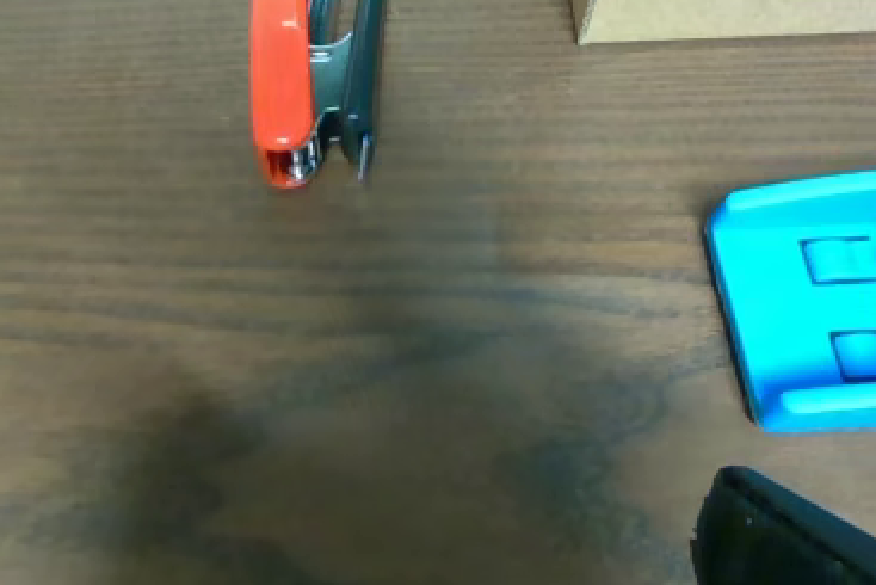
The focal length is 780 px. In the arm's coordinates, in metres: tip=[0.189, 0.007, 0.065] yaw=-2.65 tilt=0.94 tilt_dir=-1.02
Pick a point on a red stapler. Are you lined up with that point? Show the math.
Red stapler: at (285, 29)
Going straight down, the gripper lands at: (354, 560)
Error right in the image ≈ -0.015 m
Error up in the image ≈ 0.123 m
Image right, in the arm's axes = (cos(yaw), sin(yaw)) = (cos(-2.65), sin(-2.65)) = (-0.882, -0.472)
Image up, in the arm's axes = (-sin(yaw), cos(yaw)) = (0.472, -0.882)
Move = error right × image right + error up × image up = -0.015 × (-0.882, -0.472) + 0.123 × (0.472, -0.882) = (0.071, -0.101) m
Goal = tip + move = (0.189, 0.007) + (0.071, -0.101) = (0.260, -0.094) m
Distance to move = √(0.071² + (-0.101)²) = 0.123 m
Lined up (within 0.02 m)? 0.123 ≥ 0.02, so no
